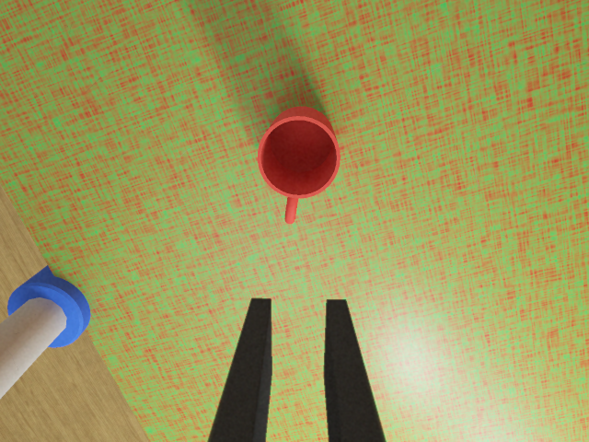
farther from camera: the mug at (299, 156) than the spot at pixel (379, 412)? Format: JSON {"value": false}
What's the z-distance of the spot at pixel (381, 292) from the camera? Answer in centimeters. A rough figure will do. Format: JSON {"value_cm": 48}
Which is further off, the spot at pixel (117, 428) or the spot at pixel (573, 27)? Format: JSON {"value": "spot at pixel (117, 428)"}
What's the depth to the spot at pixel (443, 316)? Answer in centimeters. A rough figure will do. Format: JSON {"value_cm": 49}
Guess how far the spot at pixel (478, 438) is from the lens. Answer in centimeters. A rough figure will do. Format: JSON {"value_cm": 55}
Along the viewing direction, how far away is the spot at pixel (176, 149)? Answer in centimeters. A rough figure will do. Format: JSON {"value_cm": 43}
